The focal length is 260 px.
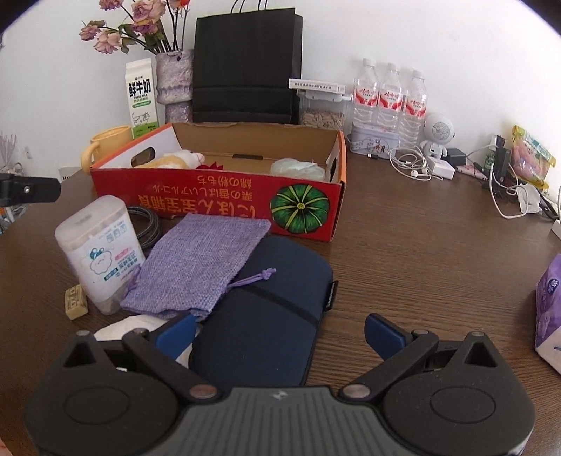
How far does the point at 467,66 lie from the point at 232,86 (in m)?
0.60

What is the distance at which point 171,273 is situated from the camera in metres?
0.20

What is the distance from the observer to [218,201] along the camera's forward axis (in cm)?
27.0

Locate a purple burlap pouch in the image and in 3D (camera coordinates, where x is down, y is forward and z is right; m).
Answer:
(200, 263), at (0.008, 0.210, -0.067)

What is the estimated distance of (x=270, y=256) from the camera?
0.21m

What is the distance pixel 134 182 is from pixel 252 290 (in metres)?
0.21

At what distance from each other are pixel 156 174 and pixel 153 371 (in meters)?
0.25

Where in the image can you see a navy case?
(267,316)

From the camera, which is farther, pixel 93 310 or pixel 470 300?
pixel 470 300

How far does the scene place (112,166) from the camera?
0.31 m

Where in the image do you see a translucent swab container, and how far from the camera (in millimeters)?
(100,253), 163 millimeters

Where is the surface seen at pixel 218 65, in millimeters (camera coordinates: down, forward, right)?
(-439, 481, -145)

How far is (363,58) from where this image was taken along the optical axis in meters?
0.48

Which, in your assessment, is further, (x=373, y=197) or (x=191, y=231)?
(x=373, y=197)

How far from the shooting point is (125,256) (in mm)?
188

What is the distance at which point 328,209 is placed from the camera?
0.825 feet

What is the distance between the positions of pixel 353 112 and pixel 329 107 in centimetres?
7.8

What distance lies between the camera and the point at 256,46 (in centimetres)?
43.9

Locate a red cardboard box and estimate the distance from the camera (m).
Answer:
(217,202), 0.270 m

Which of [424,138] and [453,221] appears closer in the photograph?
[453,221]

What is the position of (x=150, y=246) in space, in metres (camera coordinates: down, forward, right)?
(-0.007, 0.254, -0.139)

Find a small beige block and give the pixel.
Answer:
[75,302]
